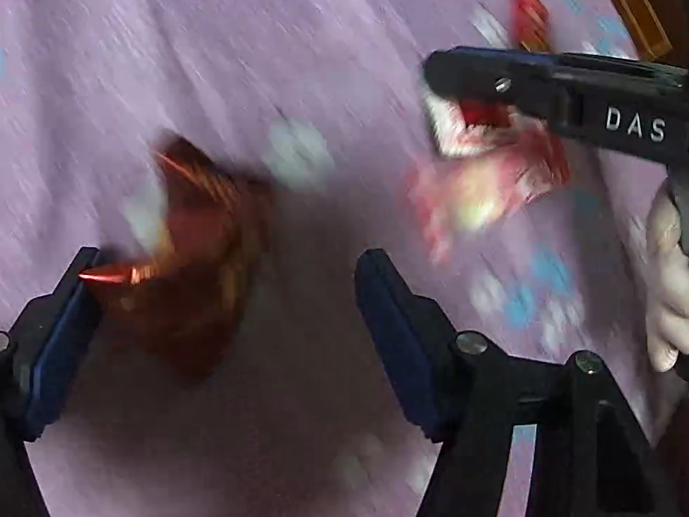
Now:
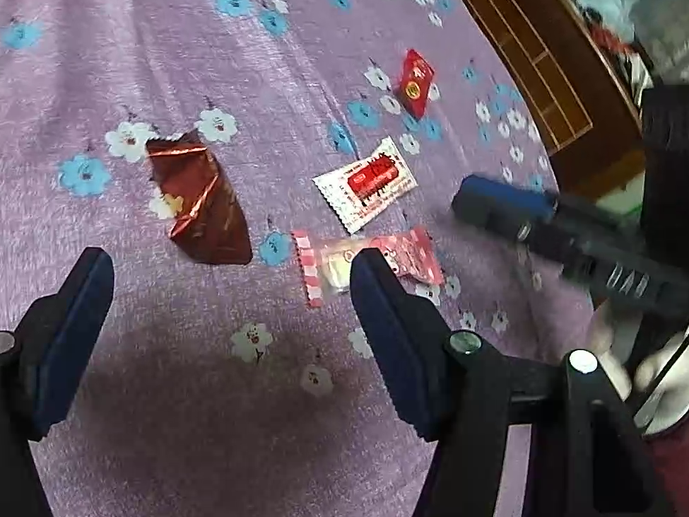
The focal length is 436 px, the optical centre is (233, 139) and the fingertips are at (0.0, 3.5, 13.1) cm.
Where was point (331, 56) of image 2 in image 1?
[433, 7]
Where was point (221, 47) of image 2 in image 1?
[292, 20]
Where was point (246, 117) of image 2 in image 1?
[340, 133]
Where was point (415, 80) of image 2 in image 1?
[531, 26]
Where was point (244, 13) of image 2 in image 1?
out of view
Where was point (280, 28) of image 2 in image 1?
out of view
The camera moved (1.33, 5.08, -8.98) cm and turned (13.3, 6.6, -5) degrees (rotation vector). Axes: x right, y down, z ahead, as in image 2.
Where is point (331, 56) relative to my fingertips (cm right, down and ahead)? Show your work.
Same point in image 1: (433, 7)
Lens distortion: too large to triangulate
Depth by eye ~ 31.8 cm
Right of the camera ~ 7.4 cm
Down from the camera ~ -6.3 cm
From the fingertips = (right, down, depth) - fingertips = (7.4, -6.3, 31.8) - (0.0, 3.5, 13.1) = (7.4, -9.8, 18.7) cm
If I closed now, would that point be between the fingertips? no
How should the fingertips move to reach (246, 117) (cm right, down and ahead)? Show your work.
Same point in image 1: (340, 133)
Lens distortion: small
With the camera's turn undone = (340, 133) rotated by (-13.3, -6.6, 5) degrees = (286, 242)
Disparity in y = 242 - 117 = 125 px
Pixels from centre = 242 - 139 = 103 px
Depth = (focal length * move down - pixels from centre * move ahead) / disparity = (436 * 5.08 - 103 * (-8.98)) / 125 = (2214.88 - (-924.94)) / 125 = 3139.82 / 125 = 25.1 cm
Right of the camera = (x - centre x) * depth / focal length = (246 - 233) * 25.1 / 436 = 0.7 cm
Down from the camera = (y - centre y) * depth / focal length = (117 - 139) * 25.1 / 436 = -1.3 cm
From the fingertips = (right, down, depth) - fingertips = (0.7, -1.3, 25.1) - (0.0, 3.5, 13.1) = (0.7, -4.8, 12.0) cm
If I closed now, would that point be between the fingertips? no
